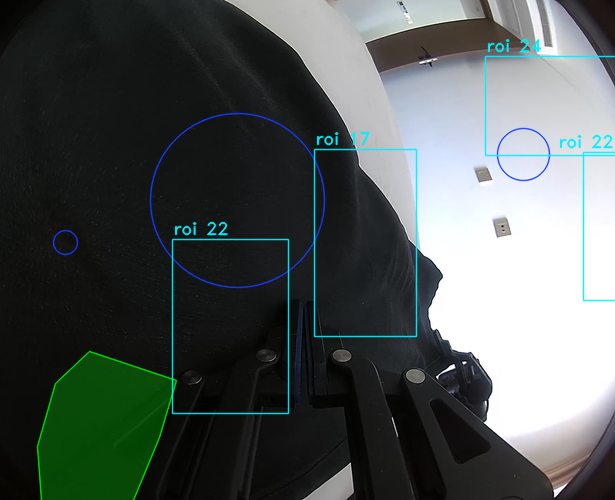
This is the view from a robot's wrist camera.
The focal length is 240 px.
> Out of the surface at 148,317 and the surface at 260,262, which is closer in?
The surface at 148,317
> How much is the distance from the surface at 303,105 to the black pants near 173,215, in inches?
4.3 in
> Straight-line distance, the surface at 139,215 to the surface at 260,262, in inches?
2.3 in
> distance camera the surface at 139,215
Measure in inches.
2.7 in
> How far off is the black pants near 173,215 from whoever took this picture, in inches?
3.1 in
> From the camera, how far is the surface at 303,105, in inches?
5.3 in
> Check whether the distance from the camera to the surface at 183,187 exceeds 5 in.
Nope
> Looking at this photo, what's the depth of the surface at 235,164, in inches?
4.0 in
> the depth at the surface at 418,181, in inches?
51.9 in
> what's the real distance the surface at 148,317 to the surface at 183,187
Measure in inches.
2.0 in
